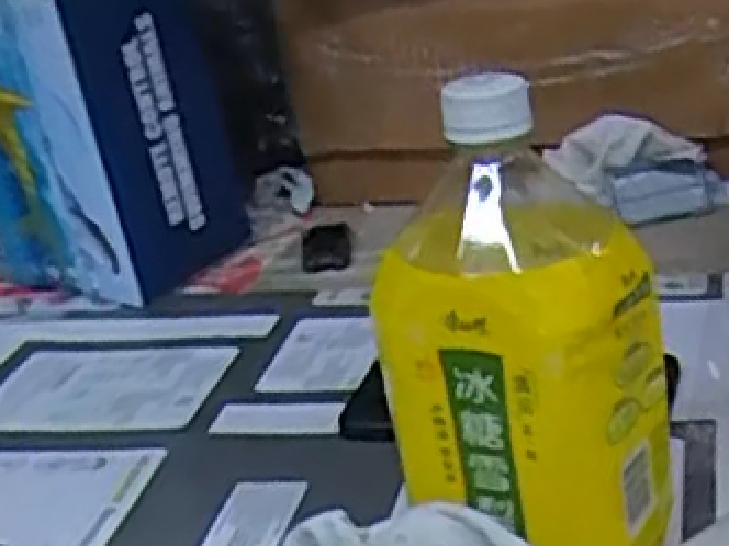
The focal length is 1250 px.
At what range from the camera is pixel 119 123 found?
789 millimetres

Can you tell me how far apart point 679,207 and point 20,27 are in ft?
1.406

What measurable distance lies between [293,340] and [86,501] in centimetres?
17.5

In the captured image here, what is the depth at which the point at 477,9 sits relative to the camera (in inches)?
32.17

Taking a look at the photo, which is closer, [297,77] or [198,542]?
[198,542]

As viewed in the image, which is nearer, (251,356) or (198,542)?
(198,542)

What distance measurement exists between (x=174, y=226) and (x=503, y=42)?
0.811 feet

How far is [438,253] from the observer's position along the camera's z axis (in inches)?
18.99

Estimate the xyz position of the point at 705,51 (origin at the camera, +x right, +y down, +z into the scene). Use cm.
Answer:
(22.4, -14.7, 81.2)

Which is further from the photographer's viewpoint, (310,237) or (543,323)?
(310,237)

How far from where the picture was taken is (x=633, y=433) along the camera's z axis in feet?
1.496

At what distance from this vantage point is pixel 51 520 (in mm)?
606

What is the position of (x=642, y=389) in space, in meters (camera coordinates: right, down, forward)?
(0.104, 0.044, 0.463)

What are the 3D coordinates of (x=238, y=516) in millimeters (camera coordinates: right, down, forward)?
(-58, 113, 590)

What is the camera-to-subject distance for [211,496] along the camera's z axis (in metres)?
0.611

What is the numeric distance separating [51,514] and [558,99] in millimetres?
440

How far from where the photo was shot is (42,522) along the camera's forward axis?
0.607 m

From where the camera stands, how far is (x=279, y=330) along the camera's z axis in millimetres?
766

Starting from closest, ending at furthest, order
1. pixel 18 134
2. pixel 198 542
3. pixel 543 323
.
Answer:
pixel 543 323 < pixel 198 542 < pixel 18 134

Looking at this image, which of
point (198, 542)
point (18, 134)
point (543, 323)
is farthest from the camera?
point (18, 134)

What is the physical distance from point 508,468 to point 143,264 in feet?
1.390

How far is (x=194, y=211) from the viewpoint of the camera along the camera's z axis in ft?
2.770

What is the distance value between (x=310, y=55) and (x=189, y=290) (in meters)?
0.184
